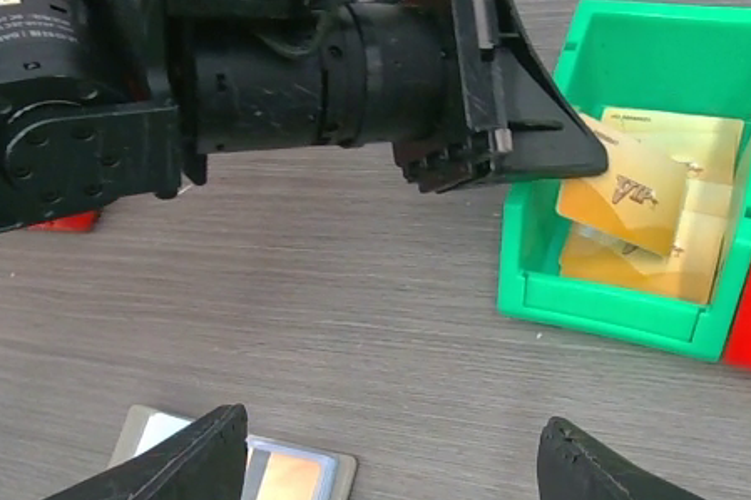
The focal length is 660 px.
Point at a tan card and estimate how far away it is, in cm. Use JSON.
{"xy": [629, 201], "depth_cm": 34.9}
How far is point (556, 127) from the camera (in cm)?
30.9
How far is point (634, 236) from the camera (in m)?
0.358
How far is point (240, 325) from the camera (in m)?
0.453
